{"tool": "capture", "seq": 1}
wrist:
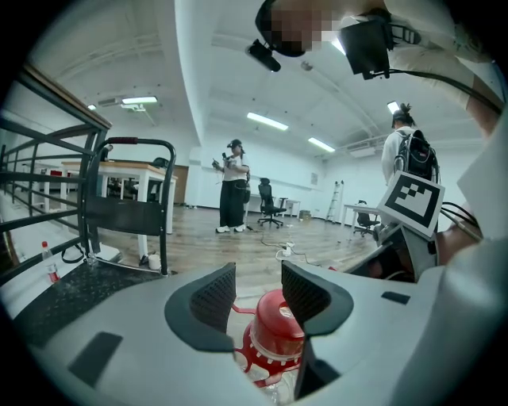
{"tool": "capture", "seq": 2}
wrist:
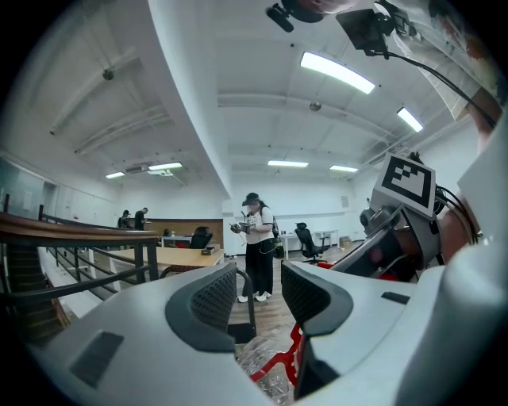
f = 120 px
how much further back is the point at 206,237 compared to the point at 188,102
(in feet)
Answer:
3.5
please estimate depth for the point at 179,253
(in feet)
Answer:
3.9
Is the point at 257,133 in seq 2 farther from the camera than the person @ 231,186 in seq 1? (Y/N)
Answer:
Y.
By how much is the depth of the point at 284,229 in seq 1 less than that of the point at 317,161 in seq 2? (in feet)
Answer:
4.6
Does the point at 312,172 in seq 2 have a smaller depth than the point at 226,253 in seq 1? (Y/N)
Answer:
N.
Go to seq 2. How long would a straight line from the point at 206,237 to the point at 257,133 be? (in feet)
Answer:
8.9
